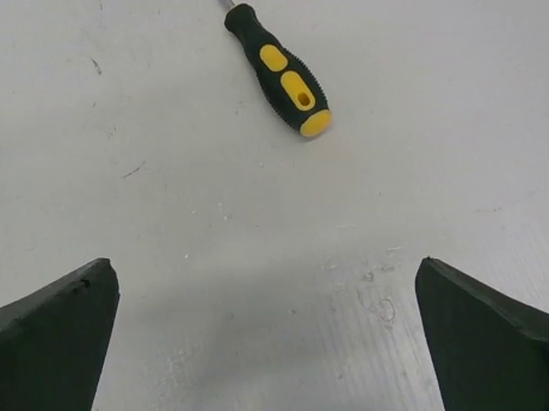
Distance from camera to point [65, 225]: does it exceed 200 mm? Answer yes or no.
Yes.
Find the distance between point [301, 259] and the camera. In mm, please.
253
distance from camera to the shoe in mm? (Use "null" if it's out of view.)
null
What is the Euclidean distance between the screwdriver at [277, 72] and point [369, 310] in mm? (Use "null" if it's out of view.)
124
